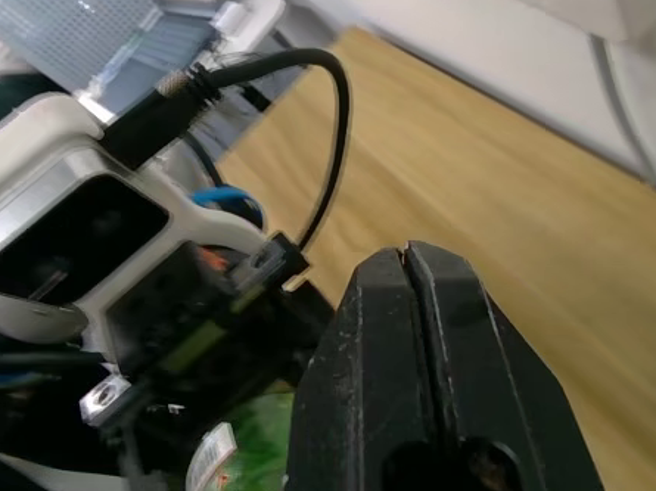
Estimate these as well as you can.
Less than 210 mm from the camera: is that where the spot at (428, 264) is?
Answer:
yes
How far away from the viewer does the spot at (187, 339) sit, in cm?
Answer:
Estimated at 16.4 cm.
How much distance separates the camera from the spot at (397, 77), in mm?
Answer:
Somewhere near 564 mm.
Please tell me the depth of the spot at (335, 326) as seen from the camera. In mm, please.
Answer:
I'd say 78 mm.
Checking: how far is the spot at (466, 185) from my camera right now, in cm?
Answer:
Somewhere near 44.9 cm.
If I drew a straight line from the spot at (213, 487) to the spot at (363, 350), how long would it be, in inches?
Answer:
Estimated: 3.7 in.
